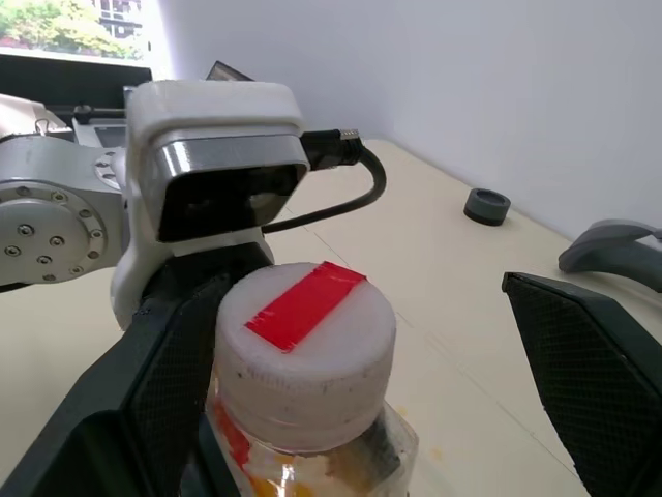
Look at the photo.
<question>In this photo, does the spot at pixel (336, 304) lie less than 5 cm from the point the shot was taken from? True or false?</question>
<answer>false</answer>
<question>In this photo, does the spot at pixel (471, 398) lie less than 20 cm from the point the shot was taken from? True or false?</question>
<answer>false</answer>
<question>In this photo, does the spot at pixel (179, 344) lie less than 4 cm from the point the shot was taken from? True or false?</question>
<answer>false</answer>
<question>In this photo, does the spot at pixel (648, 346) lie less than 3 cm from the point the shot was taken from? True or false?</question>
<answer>false</answer>
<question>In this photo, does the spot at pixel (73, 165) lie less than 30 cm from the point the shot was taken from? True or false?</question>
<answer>true</answer>
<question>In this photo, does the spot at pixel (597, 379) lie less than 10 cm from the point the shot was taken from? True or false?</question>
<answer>true</answer>
